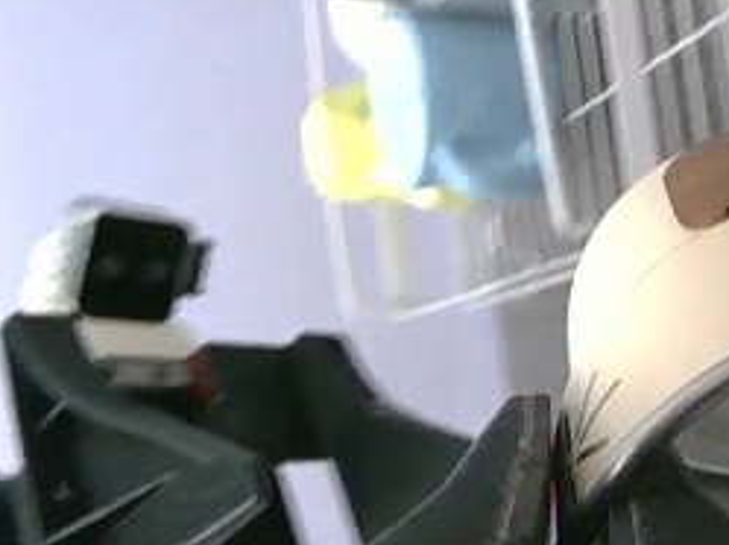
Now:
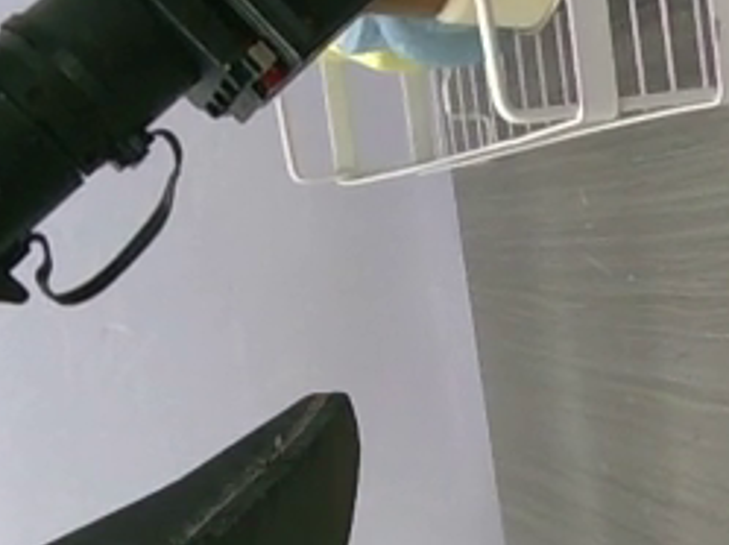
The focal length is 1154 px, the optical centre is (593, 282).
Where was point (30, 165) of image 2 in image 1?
moved
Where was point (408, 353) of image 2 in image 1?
hidden
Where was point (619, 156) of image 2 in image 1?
hidden
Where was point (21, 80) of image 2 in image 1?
moved
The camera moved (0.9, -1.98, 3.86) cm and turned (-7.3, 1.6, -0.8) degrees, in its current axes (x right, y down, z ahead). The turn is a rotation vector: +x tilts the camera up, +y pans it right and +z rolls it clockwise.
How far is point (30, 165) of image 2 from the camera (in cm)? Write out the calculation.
Same point in image 1: it moved, so can't triangulate
Depth ≈ 38.5 cm
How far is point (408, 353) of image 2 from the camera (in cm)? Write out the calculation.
Same point in image 1: hidden, so can't triangulate
Depth ≈ 94.0 cm
